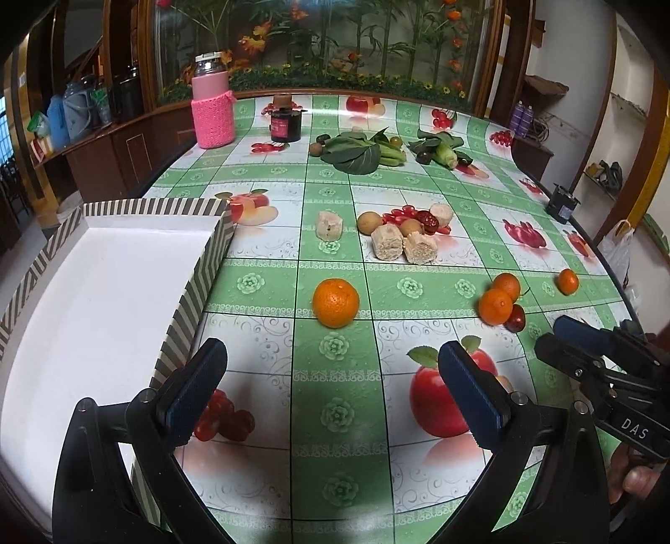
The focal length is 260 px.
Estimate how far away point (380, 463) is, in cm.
12.2
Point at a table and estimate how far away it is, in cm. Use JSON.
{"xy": [335, 419], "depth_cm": 14.0}
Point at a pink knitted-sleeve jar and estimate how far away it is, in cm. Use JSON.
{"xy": [212, 105], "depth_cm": 34.1}
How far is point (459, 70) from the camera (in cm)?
98.4
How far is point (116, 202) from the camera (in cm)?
20.4
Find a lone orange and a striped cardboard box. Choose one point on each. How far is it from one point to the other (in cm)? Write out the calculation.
Lone orange: at (336, 302), depth: about 16.7 cm
Striped cardboard box: at (197, 293), depth: about 16.0 cm
Difference across the image: about 9.5 cm
Depth difference = 16.7 - 16.0 = 0.7 cm
Total distance = sqrt(difference across the image^2 + depth difference^2) = sqrt(9.5^2 + 0.7^2) = 9.5 cm
